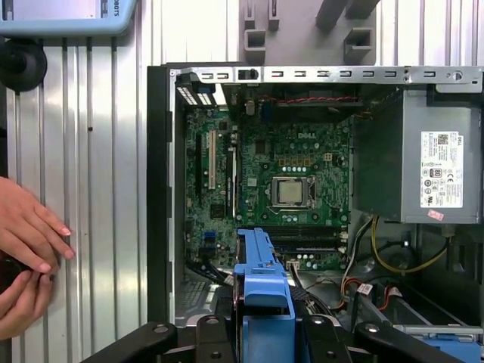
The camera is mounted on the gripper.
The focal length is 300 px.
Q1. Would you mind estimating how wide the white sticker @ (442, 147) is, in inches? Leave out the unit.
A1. 1.6

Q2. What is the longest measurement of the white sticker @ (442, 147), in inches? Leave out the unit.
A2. 3.0

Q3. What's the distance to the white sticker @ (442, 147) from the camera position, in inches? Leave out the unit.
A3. 11.9

